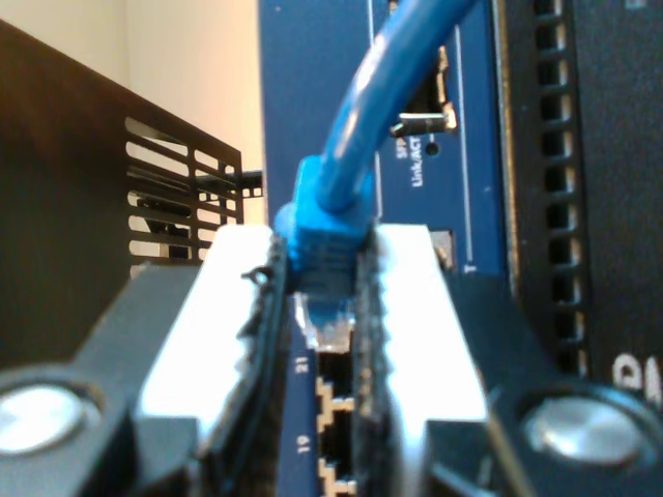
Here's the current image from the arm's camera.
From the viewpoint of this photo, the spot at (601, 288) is 0.10 m away.
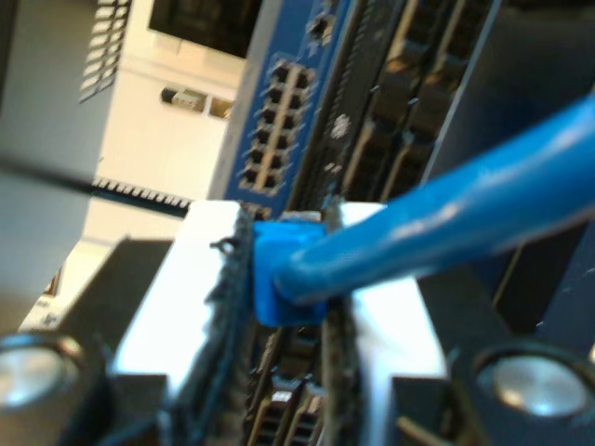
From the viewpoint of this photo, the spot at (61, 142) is 0.55 m away.
